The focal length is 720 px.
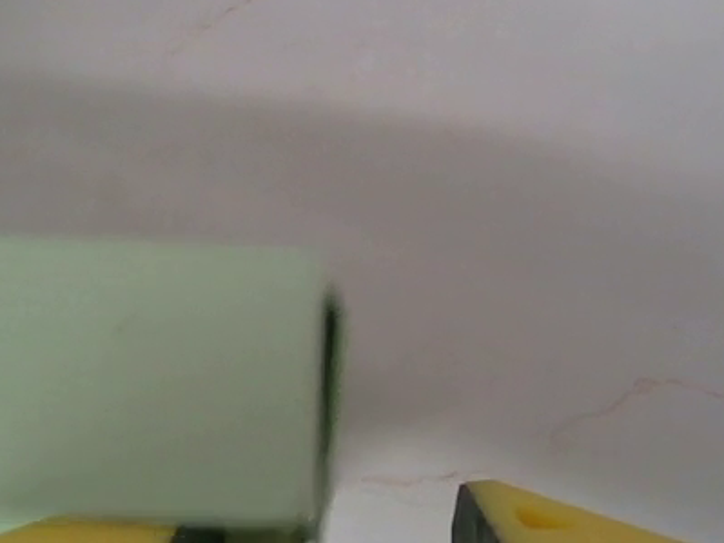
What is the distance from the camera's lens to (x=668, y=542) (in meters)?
0.07

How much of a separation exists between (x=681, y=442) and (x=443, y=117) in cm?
11.4

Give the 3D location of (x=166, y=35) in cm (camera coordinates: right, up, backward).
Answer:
(-6.1, 7.3, -21.6)

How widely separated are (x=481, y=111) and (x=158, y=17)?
4.10 inches

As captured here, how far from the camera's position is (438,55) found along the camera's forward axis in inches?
8.63

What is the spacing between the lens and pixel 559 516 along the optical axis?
0.08 meters

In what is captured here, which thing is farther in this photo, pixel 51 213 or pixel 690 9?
pixel 690 9

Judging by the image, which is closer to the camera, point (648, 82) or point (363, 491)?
point (363, 491)

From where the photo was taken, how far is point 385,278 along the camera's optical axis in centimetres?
20.5

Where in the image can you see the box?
[22, 371]

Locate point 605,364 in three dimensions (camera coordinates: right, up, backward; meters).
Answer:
(0.068, -0.026, -0.204)

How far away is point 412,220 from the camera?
20.9cm

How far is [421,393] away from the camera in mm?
199

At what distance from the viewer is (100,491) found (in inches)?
3.10

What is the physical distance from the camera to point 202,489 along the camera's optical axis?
0.08m

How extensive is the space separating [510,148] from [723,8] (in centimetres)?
8.4

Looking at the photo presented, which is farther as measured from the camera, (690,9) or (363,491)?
(690,9)

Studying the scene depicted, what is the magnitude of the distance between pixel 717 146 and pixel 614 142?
0.03m
